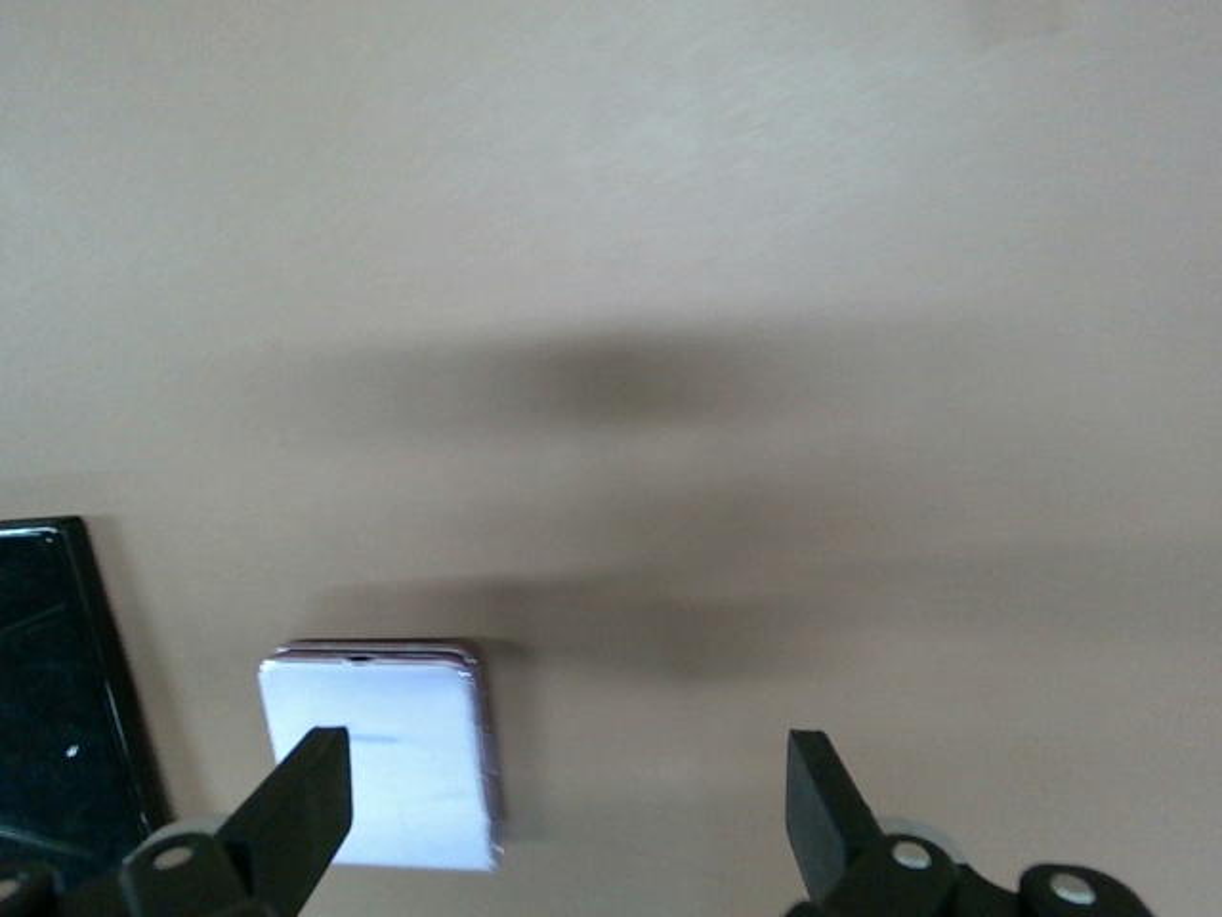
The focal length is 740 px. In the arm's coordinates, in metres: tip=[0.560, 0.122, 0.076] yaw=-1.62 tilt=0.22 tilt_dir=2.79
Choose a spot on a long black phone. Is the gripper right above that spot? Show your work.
Long black phone: at (60, 698)
Spot straight below the gripper: (603, 573)
Gap right in the picture ≈ -0.196 m
Gap up in the picture ≈ -0.046 m
Picture right, in the arm's axes = (cos(yaw), sin(yaw)) = (cos(-1.62), sin(-1.62)) = (-0.049, -0.999)
Picture up, in the arm's axes = (-sin(yaw), cos(yaw)) = (0.999, -0.049)
Move = gap right × picture right + gap up × picture up = -0.196 × (-0.049, -0.999) + (-0.046) × (0.999, -0.049) = (-0.036, 0.198) m
New position = tip + move = (0.560, 0.122) + (-0.036, 0.198) = (0.524, 0.320) m
Length of the move = √((-0.036)² + 0.198²) = 0.201 m
Lined up (within 0.02 m)? 0.201 ≥ 0.02, so no
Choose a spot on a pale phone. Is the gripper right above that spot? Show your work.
Pale phone: at (379, 755)
Spot straight below the gripper: (603, 573)
Gap right in the picture ≈ -0.079 m
Gap up in the picture ≈ -0.064 m
Picture right, in the arm's axes = (cos(yaw), sin(yaw)) = (cos(-1.62), sin(-1.62)) = (-0.049, -0.999)
Picture up, in the arm's axes = (-sin(yaw), cos(yaw)) = (0.999, -0.049)
Move = gap right × picture right + gap up × picture up = -0.079 × (-0.049, -0.999) + (-0.064) × (0.999, -0.049) = (-0.060, 0.082) m
New position = tip + move = (0.560, 0.122) + (-0.060, 0.082) = (0.500, 0.204) m
Length of the move = √((-0.060)² + 0.082²) = 0.102 m
Lined up (within 0.02 m)? 0.102 ≥ 0.02, so no
